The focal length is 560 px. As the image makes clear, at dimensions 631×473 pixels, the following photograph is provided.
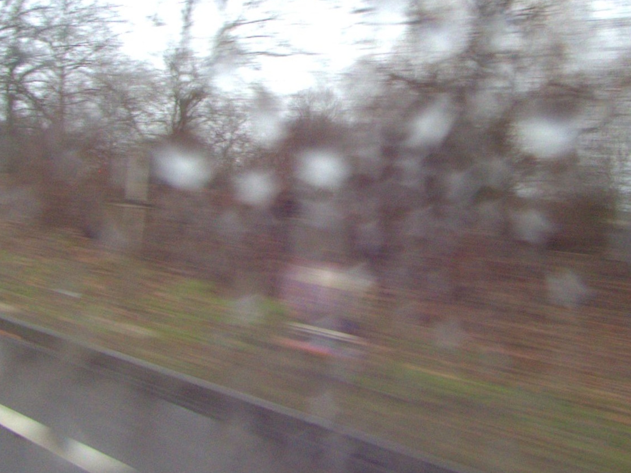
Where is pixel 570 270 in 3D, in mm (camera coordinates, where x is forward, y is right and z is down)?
(8570, 3965, 512)

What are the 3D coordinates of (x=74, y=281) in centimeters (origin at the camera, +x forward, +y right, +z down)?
(1014, -436, 78)

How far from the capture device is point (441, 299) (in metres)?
8.15

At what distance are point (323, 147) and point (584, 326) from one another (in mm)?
6909

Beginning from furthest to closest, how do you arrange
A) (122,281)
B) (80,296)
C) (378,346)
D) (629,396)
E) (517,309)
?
(122,281) → (80,296) → (517,309) → (378,346) → (629,396)

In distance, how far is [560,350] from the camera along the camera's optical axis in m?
6.90

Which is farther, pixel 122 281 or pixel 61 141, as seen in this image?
pixel 61 141

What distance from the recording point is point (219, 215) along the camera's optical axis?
1317cm

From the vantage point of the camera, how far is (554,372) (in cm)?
645

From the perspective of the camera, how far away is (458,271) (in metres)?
8.63

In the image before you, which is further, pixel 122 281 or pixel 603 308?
pixel 122 281

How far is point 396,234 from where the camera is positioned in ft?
33.3

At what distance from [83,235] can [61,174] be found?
2.34 m

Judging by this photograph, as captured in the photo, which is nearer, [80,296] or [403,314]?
[403,314]

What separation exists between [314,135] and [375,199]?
8.13ft

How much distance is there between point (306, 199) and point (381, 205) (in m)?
2.33

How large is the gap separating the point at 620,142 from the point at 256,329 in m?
6.23

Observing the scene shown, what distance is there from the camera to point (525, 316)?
25.0 ft

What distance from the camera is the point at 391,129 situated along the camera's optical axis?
411 inches

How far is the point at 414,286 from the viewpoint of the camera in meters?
8.98

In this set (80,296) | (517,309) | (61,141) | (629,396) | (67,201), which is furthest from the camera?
(61,141)

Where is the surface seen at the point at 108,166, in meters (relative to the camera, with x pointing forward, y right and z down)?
(14.98, -5.51, -1.81)

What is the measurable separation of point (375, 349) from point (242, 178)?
642 centimetres
